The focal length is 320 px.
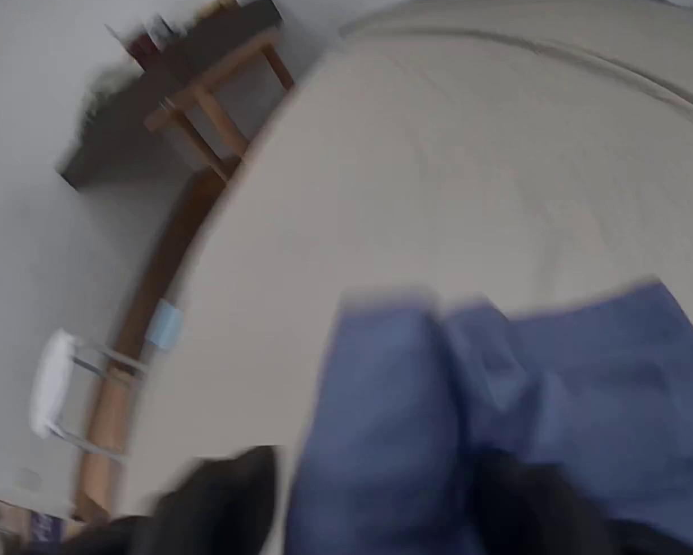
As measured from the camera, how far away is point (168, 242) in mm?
1541

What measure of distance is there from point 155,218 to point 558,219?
1737 millimetres

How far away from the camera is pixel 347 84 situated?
467mm

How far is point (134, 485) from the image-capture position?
224mm

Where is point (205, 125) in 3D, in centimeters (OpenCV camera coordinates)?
(-68.0, -73.3, 135.8)

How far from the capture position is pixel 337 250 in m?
0.252

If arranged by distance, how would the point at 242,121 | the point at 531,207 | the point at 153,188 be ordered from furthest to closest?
the point at 153,188 → the point at 242,121 → the point at 531,207

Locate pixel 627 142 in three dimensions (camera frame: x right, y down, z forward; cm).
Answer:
(22.8, -12.1, 18.4)

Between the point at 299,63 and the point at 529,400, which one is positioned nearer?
the point at 529,400

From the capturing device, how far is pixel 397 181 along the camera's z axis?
267 millimetres

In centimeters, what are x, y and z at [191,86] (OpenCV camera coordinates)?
(-39.4, -48.4, 66.8)

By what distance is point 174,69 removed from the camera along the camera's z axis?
2.078 ft

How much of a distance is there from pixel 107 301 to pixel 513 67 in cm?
161.9

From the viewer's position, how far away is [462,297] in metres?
0.179

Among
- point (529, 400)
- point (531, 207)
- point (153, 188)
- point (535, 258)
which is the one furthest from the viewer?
point (153, 188)

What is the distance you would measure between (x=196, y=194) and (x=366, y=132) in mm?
1664

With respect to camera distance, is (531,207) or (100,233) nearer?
(531,207)

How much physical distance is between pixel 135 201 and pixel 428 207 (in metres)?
1.619

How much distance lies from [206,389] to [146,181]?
1.606 metres

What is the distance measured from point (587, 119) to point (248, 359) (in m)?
0.359

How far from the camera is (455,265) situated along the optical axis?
0.640ft

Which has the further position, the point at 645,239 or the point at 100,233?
the point at 100,233

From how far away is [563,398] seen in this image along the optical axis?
0.434 feet
